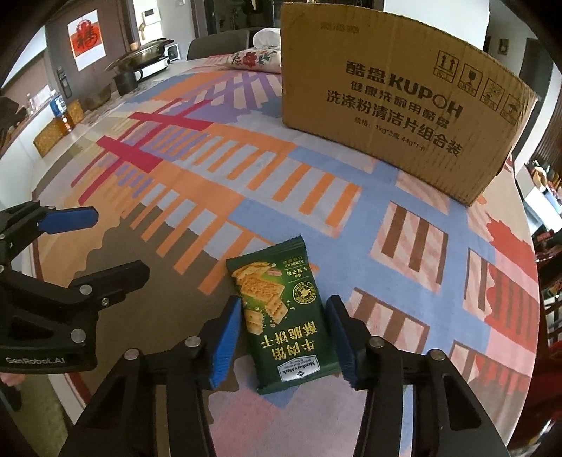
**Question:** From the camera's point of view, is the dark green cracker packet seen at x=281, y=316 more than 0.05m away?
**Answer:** yes

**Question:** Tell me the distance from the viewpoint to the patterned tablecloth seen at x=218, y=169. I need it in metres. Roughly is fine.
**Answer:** 0.19m

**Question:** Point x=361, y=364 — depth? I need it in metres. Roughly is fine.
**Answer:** 0.07m

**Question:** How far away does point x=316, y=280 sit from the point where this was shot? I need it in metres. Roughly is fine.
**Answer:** 0.13m

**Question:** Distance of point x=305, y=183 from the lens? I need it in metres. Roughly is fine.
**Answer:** 0.18m

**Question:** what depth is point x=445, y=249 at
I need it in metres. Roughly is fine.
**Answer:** 0.14m

